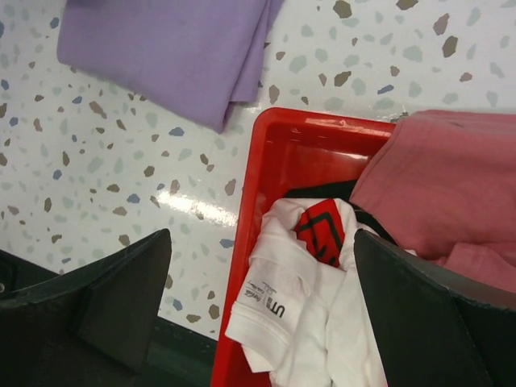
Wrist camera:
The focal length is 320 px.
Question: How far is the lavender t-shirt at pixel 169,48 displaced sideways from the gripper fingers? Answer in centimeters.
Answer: 11 to the left

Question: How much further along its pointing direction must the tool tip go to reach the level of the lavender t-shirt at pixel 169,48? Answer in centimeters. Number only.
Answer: 28

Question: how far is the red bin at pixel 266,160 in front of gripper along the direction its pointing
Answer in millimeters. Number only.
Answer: 132

